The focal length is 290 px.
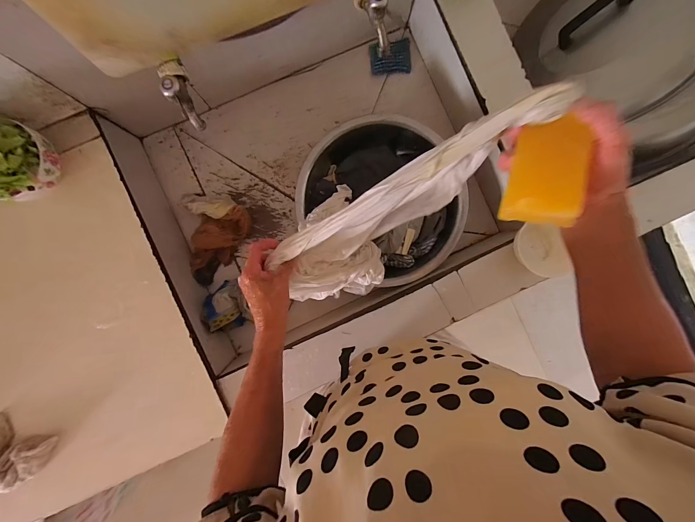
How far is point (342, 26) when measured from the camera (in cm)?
64.8

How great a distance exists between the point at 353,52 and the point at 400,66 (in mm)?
113

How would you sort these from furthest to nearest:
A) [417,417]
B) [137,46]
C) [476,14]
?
[476,14] → [137,46] → [417,417]

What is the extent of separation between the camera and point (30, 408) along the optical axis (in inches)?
22.95

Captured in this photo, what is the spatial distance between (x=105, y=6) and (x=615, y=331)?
698mm

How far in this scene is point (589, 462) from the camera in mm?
160

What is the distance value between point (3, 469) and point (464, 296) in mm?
899

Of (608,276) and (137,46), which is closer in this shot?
(608,276)

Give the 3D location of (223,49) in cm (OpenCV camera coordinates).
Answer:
(-27.4, -46.8, 64.6)

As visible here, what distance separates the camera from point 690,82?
48.8 centimetres

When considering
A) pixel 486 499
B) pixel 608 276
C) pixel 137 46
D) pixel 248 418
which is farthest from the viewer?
pixel 137 46

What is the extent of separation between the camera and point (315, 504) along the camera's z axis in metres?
0.189

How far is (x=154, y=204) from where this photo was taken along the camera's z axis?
2.023 ft

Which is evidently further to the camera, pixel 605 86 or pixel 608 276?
pixel 605 86

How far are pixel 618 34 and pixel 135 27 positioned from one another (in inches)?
31.51

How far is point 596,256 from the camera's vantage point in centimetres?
29.1

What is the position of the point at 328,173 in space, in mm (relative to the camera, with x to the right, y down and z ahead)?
(-44, -200, 667)

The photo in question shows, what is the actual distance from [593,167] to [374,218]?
0.784 ft

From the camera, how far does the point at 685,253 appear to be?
114.4 centimetres

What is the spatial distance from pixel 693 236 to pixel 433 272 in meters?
1.227

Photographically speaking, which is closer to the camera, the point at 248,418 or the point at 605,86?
the point at 248,418

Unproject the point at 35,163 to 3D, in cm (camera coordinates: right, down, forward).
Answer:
(-50.5, -15.7, 47.2)

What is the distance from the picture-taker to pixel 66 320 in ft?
2.224
